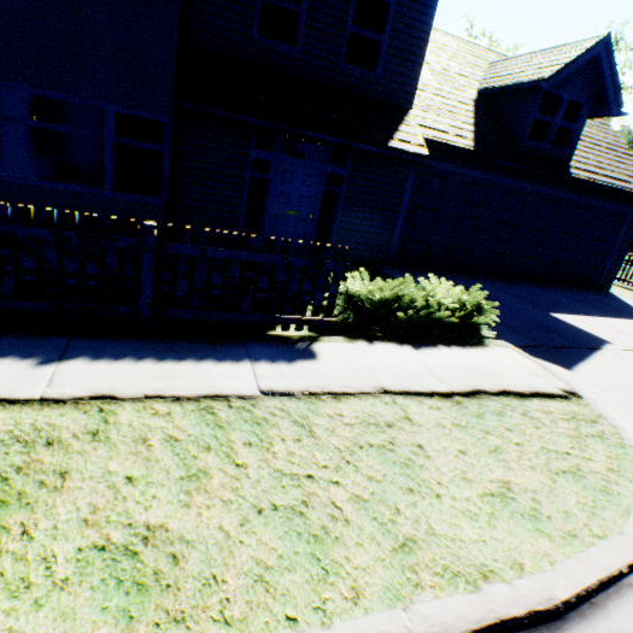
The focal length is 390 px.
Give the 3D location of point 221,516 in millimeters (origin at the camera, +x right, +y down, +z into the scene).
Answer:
(-580, 1208, 2415)

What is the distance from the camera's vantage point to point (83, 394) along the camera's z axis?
10.5ft

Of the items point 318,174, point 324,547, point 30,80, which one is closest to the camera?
point 324,547

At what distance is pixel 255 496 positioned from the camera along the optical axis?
2.60m

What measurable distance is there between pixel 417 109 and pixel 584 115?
5.44m

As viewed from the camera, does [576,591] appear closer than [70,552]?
No

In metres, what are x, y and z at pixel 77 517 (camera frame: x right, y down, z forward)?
(-1.34, 1.12, 2.22)

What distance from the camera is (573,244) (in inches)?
513

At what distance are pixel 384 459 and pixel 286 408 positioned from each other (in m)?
0.96

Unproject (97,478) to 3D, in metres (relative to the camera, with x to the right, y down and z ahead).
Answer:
(-1.38, 1.01, 2.48)

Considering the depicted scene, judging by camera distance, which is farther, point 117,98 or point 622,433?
point 117,98

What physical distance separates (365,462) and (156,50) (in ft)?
24.3

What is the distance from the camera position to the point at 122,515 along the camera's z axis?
7.52 feet

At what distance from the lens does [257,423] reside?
328 centimetres

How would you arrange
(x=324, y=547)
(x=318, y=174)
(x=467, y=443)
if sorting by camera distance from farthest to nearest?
(x=318, y=174) > (x=467, y=443) > (x=324, y=547)

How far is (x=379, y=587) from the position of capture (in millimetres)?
2209

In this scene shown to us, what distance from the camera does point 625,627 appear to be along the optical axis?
2409mm

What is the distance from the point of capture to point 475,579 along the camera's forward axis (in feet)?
7.79

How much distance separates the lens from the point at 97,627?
5.85ft

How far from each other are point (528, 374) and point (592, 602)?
3267 millimetres

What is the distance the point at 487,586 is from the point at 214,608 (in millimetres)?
1553

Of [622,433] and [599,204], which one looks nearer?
[622,433]

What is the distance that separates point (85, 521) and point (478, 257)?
12017 mm
